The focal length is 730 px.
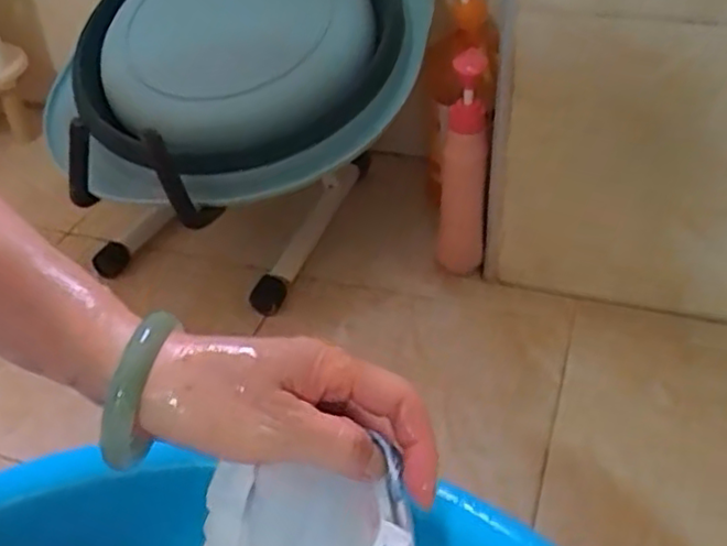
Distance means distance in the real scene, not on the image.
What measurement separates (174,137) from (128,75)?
93 mm

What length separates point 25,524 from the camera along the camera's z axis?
1.290ft

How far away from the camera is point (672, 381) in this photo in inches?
25.61

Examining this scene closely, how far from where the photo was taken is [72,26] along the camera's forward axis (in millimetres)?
1026

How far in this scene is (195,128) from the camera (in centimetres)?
67.5

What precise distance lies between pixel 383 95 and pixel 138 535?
0.430 metres

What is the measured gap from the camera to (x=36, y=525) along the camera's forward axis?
39.5 centimetres

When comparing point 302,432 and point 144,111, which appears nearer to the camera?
point 302,432

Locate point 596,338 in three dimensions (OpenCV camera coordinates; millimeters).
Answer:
(224, 63, 704)

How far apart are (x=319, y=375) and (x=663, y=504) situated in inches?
15.00

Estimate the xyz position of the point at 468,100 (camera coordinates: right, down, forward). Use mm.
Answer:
(97, -159, 677)

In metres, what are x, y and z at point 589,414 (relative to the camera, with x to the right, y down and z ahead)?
(0.194, 0.121, 0.628)

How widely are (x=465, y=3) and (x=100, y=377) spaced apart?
23.20 inches

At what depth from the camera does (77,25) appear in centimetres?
102.1

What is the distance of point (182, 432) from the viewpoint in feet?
0.956

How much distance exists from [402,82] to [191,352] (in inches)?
16.89

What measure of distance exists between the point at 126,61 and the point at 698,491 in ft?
2.084

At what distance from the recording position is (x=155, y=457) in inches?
15.85

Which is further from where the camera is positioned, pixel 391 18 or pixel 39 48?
pixel 39 48

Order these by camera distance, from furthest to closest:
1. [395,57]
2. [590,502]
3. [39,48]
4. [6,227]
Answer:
1. [39,48]
2. [395,57]
3. [590,502]
4. [6,227]

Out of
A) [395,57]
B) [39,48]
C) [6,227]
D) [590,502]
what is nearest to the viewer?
[6,227]

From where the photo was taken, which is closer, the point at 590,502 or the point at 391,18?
the point at 590,502

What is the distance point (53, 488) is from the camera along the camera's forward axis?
396mm
